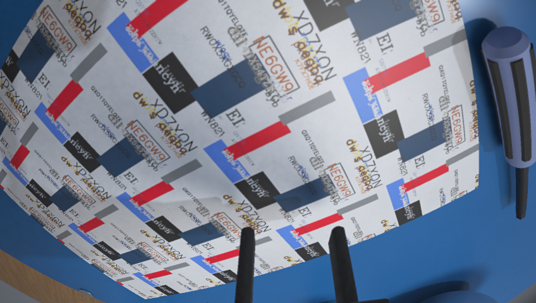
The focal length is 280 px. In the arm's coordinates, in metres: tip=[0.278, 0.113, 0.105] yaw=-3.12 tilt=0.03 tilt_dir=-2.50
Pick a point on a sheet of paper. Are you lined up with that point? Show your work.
Sheet of paper: pixel (233, 129)
Spot straight below the gripper: (289, 203)
Error right in the image ≈ -0.026 m
Error up in the image ≈ 0.046 m
Image right, in the arm's axes = (cos(yaw), sin(yaw)) = (cos(-3.12), sin(-3.12)) = (-1.000, -0.022)
Image up, in the arm's axes = (-sin(yaw), cos(yaw)) = (0.022, -1.000)
Move = error right * image right + error up * image up = -0.026 * (-1.000, -0.022) + 0.046 * (0.022, -1.000) = (0.027, -0.045) m
Target = tip + move = (0.278, 0.113) + (0.027, -0.045) = (0.305, 0.068) m
Distance to move = sqrt(0.027^2 + (-0.045)^2) = 0.052 m
Lined up (within 0.02 m)? 0.052 >= 0.02, so no
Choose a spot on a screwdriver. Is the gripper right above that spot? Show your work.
Screwdriver: pixel (514, 101)
Spot straight below the gripper: (289, 203)
Error right in the image ≈ 0.096 m
Error up in the image ≈ 0.074 m
Image right, in the arm's axes = (cos(yaw), sin(yaw)) = (cos(-3.12), sin(-3.12)) = (-1.000, -0.022)
Image up, in the arm's axes = (-sin(yaw), cos(yaw)) = (0.022, -1.000)
Move = error right * image right + error up * image up = 0.096 * (-1.000, -0.022) + 0.074 * (0.022, -1.000) = (-0.094, -0.076) m
Target = tip + move = (0.278, 0.113) + (-0.094, -0.076) = (0.184, 0.037) m
Distance to move = sqrt((-0.094)^2 + (-0.076)^2) = 0.121 m
Lined up (within 0.02 m)? 0.121 >= 0.02, so no
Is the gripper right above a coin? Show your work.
Coin: pixel (86, 293)
Spot straight below the gripper: (289, 203)
Error right in the image ≈ -0.212 m
Error up in the image ≈ -0.155 m
Image right, in the arm's axes = (cos(yaw), sin(yaw)) = (cos(-3.12), sin(-3.12)) = (-1.000, -0.022)
Image up, in the arm's axes = (-sin(yaw), cos(yaw)) = (0.022, -1.000)
Move = error right * image right + error up * image up = -0.212 * (-1.000, -0.022) + (-0.155) * (0.022, -1.000) = (0.209, 0.160) m
Target = tip + move = (0.278, 0.113) + (0.209, 0.160) = (0.487, 0.273) m
Distance to move = sqrt(0.209^2 + 0.160^2) = 0.263 m
Lined up (within 0.02 m)? 0.263 >= 0.02, so no
